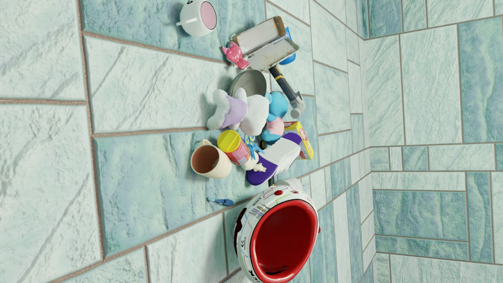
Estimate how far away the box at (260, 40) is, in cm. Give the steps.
Edges: (242, 57), (285, 31)
True size ≈ 16.7 cm
Size in the image = √((285 - 242)² + (57 - 31)²) = 50 px
Focal length ≈ 360 px
Depth = focal length · true size / size in the image = 360 · 16.7 / 50 = 120.2 cm
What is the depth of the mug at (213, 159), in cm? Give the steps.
Edges: (193, 151), (227, 175)
True size ≈ 11.3 cm
Size in the image = √((227 - 193)² + (175 - 151)²) = 42 px
Depth = focal length · true size / size in the image = 360 · 11.3 / 42 = 96.9 cm
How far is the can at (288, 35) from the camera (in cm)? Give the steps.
Edges: (288, 26), (281, 65)
True size ≈ 15.2 cm
Size in the image = √((288 - 281)² + (65 - 26)²) = 40 px
Depth = focal length · true size / size in the image = 360 · 15.2 / 40 = 136.8 cm
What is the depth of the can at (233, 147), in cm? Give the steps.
Edges: (221, 133), (247, 160)
True size ≈ 11.1 cm
Size in the image = √((247 - 221)² + (160 - 133)²) = 37 px
Depth = focal length · true size / size in the image = 360 · 11.1 / 37 = 108.0 cm
